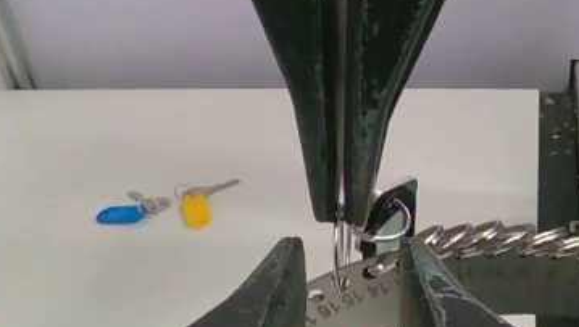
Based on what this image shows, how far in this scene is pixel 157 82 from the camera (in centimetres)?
94.5

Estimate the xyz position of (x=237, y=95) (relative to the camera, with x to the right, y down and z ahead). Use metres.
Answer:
(-0.058, -0.079, 0.829)

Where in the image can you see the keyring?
(574, 258)

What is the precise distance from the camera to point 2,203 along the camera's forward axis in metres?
0.70

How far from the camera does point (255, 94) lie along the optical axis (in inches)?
32.57

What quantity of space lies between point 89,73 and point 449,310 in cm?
92.8

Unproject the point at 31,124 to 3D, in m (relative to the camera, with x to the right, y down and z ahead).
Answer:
(-0.300, -0.045, 0.850)

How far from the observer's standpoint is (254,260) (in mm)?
559

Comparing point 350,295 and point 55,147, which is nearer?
point 350,295

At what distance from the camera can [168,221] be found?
2.062ft

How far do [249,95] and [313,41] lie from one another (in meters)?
0.69

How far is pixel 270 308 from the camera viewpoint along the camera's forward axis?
103mm

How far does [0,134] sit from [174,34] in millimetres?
236

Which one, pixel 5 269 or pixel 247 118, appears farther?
pixel 247 118

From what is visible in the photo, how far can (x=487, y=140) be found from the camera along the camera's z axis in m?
0.66

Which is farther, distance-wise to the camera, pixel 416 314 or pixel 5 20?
pixel 5 20

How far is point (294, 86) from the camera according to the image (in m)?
0.15

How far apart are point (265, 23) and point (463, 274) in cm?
8.2
